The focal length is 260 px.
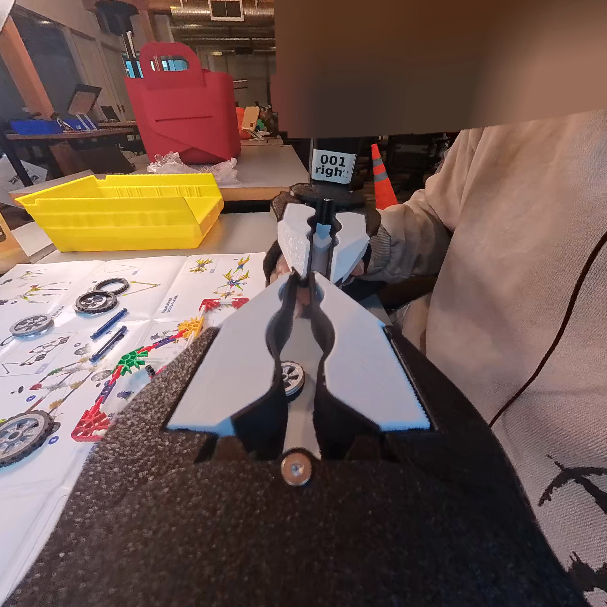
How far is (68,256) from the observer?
0.496 meters

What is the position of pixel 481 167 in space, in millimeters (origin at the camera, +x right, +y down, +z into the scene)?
(155, -118, 228)

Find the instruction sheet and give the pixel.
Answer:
[92, 328]

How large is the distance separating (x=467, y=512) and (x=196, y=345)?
80 mm

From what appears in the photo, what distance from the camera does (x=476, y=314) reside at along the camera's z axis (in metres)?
0.209

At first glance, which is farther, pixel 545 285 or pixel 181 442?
pixel 545 285

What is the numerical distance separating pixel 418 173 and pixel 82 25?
21.866 ft

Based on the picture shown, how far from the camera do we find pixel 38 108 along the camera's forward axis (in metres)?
3.042

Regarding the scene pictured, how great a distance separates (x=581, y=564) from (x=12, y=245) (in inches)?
29.45

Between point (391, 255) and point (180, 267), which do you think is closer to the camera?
point (391, 255)

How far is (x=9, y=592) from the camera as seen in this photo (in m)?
0.145

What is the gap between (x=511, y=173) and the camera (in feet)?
0.655

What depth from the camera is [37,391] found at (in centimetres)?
25.3

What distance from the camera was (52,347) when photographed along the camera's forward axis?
0.990 ft

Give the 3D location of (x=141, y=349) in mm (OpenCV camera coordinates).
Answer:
(-169, 48, 275)

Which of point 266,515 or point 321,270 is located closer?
point 266,515

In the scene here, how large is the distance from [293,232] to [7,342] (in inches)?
14.73

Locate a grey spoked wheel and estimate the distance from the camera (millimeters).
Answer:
[292,377], 255 millimeters

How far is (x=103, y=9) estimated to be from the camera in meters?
2.973

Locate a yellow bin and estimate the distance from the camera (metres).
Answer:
(126, 209), 0.462 metres

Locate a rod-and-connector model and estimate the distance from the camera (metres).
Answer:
(133, 359), 0.267 metres

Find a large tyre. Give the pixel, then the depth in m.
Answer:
[14, 437], 0.213 m

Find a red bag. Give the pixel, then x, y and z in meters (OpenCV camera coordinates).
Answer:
[187, 118], at (-0.394, -0.630, 0.894)
